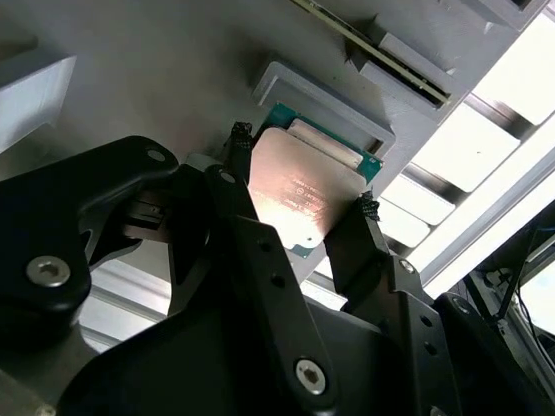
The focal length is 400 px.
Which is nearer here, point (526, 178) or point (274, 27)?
point (274, 27)

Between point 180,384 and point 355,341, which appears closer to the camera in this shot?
point 180,384

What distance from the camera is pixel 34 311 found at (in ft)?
0.195

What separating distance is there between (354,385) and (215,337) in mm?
27

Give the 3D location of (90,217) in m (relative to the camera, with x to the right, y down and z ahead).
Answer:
(-0.041, 0.002, 0.086)

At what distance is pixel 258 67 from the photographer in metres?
0.154

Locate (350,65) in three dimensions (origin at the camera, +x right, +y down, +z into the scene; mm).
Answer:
(28, -55, 152)

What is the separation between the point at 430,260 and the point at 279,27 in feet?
0.468

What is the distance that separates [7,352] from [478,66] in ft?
0.552

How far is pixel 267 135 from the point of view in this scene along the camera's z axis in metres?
0.137

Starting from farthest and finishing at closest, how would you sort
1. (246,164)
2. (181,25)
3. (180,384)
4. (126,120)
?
(126,120) → (181,25) → (246,164) → (180,384)

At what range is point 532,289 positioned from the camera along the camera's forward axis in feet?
3.912

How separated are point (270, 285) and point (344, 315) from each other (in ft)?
0.077

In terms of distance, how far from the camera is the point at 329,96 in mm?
149

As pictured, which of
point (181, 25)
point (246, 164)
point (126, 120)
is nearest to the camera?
point (246, 164)

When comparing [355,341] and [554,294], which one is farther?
[554,294]

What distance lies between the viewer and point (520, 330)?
102.2 centimetres

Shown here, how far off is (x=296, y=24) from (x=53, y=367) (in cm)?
13.2

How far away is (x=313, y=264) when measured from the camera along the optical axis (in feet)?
0.688

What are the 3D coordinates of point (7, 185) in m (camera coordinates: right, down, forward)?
(-0.054, -0.004, 0.077)

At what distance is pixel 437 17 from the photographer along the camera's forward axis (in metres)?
0.142

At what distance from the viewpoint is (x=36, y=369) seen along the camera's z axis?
0.194ft

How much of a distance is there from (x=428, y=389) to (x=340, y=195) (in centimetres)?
8.4
